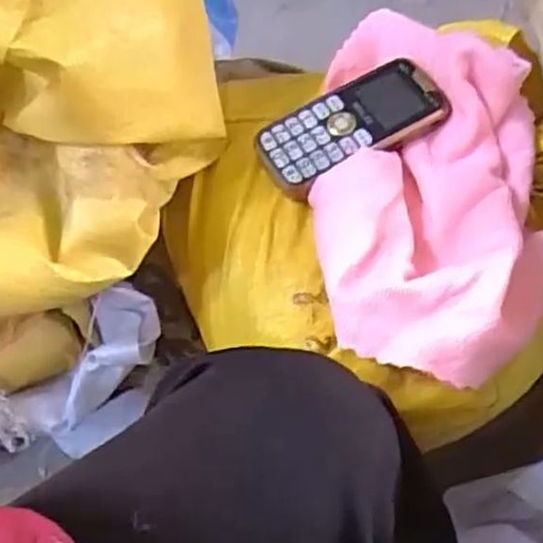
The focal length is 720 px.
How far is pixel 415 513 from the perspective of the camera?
50.8 centimetres

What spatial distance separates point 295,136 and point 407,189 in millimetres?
82

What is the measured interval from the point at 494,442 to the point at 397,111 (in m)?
0.261

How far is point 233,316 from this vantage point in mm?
472

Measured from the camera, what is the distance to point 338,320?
0.429 metres

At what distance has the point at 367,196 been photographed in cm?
45.5

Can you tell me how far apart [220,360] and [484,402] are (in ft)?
0.572

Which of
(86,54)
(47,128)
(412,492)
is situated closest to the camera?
(86,54)

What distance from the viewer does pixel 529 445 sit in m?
0.546

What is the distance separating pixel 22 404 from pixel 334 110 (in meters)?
0.306

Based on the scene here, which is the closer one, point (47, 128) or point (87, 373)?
point (47, 128)

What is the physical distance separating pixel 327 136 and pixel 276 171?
0.043 meters

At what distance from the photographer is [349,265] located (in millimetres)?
438

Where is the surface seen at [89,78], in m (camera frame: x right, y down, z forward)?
(-0.100, -0.106, 0.397)

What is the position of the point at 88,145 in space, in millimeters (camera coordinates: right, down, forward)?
(-111, -77, 442)

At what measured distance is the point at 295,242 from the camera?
1.506ft

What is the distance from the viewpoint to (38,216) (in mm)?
450

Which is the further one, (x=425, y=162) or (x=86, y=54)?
(x=425, y=162)

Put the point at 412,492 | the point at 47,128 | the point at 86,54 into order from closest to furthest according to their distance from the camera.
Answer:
the point at 86,54 < the point at 47,128 < the point at 412,492

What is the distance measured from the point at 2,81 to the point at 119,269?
0.499 feet

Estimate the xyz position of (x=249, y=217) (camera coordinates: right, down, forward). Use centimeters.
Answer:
(-1.4, -3.6, 47.8)

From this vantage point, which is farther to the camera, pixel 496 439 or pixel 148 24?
pixel 496 439

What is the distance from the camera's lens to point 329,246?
17.71 inches
